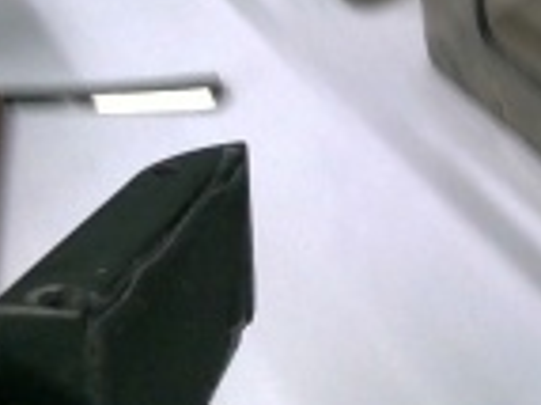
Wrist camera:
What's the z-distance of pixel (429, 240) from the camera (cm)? 21.9 centimetres
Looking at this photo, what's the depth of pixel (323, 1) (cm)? 28.6 centimetres
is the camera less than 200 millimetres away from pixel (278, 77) No
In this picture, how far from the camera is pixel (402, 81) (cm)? 25.5 centimetres
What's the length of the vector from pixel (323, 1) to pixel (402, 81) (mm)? 50 millimetres
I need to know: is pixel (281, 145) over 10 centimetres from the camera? Yes
